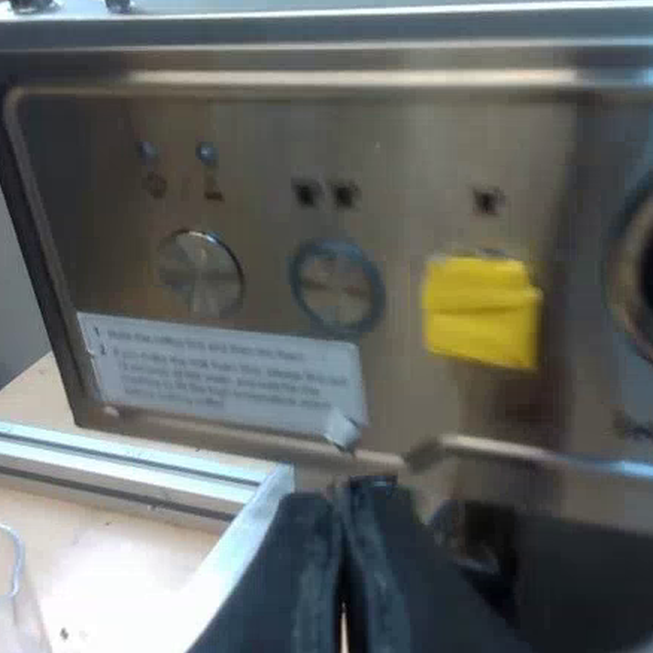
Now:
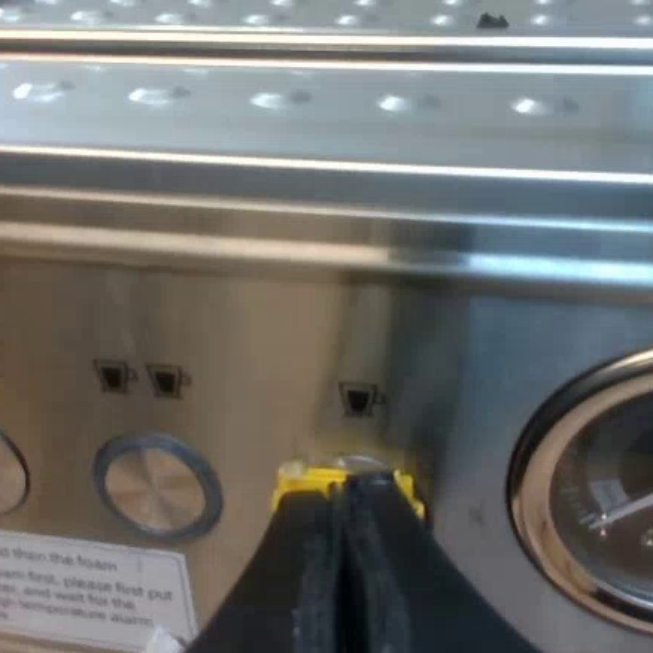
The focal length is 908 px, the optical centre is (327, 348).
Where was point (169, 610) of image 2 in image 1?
[344, 394]
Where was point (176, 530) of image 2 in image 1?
[351, 323]
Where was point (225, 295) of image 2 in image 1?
[390, 119]
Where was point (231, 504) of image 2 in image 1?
[393, 299]
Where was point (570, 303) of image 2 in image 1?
out of view
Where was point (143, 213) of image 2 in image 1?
[331, 56]
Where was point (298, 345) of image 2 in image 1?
[445, 157]
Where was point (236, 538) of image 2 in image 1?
[396, 330]
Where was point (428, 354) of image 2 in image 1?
[547, 158]
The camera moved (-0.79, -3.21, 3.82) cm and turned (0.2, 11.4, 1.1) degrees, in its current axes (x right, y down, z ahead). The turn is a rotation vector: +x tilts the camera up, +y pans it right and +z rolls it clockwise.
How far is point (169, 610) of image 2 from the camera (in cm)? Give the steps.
In image 1: (344, 394)
Lens distortion: small
Without the rotation = (344, 394) rotated by (-0.2, -11.4, -1.1) degrees = (162, 399)
Shift in y = 399 - 610 = -211 px
Pixels from centre = 399 - 348 = 51 px
Depth = (focal length · move down - pixels from centre · move ahead) / shift = (908 · (-3.21) - 51 · 3.82) / (-211) = (-2914.68 - 194.82) / (-211) = -3109.5 / (-211) = 14.7 cm
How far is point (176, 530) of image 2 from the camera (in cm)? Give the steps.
In image 1: (351, 323)
Lens distortion: small
Without the rotation = (351, 323) rotated by (-0.2, -11.4, -1.1) degrees = (168, 327)
Shift in y = 327 - 530 = -203 px
Pixels from centre = 327 - 348 = -21 px
Depth = (focal length · move down - pixels from centre · move ahead) / shift = (908 · (-3.21) - (-21) · 3.82) / (-203) = (-2914.68 - (-80.22)) / (-203) = -2834.46 / (-203) = 14.0 cm
